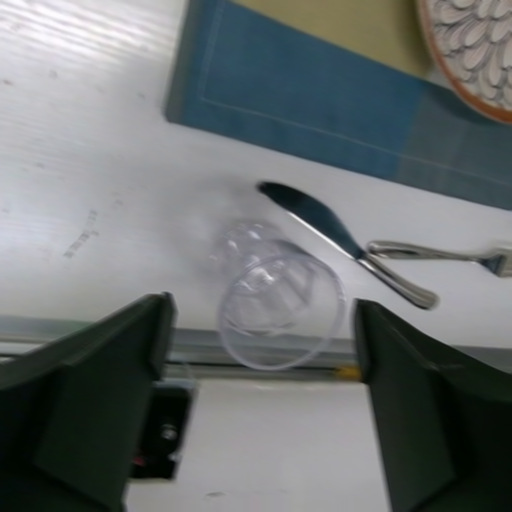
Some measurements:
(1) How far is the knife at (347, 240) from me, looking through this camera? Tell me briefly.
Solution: Around 36.0 cm.
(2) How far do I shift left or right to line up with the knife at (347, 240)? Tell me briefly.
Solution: I'd say 6.5 cm right.
